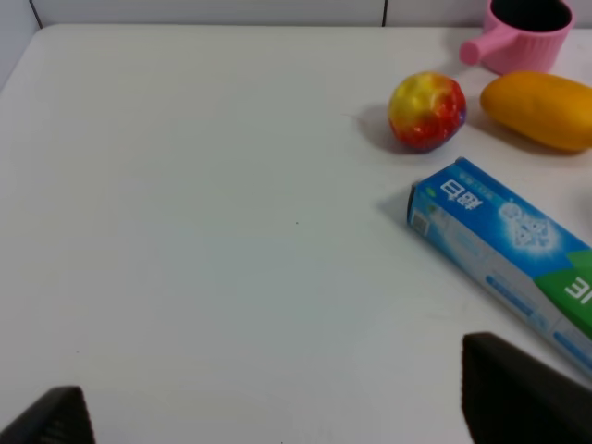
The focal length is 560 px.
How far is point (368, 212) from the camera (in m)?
0.426
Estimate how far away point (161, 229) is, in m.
0.420
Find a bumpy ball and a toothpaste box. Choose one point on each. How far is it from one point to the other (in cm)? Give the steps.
Bumpy ball: at (428, 104), depth ≈ 42.5 cm
Toothpaste box: at (523, 256), depth ≈ 34.5 cm
Difference in the image plane ≈ 11.6 cm
Depth difference = 42.5 − 34.5 = 8.0 cm
Distance = √(difference in the image plane² + depth difference²) = √(11.6² + 8.0²) = 14.1 cm
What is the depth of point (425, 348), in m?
0.349
